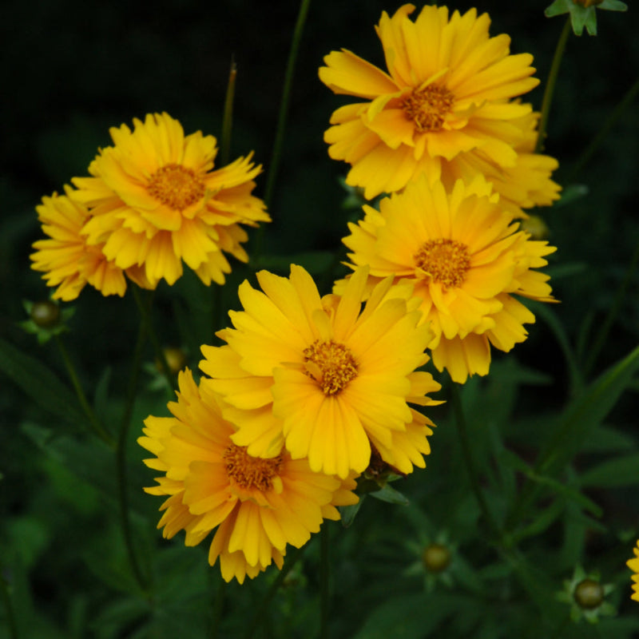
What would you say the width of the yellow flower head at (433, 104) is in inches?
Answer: 2
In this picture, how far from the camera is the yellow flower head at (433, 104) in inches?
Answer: 14
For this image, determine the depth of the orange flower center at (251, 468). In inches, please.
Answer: 12
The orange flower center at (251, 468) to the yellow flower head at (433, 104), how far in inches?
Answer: 4
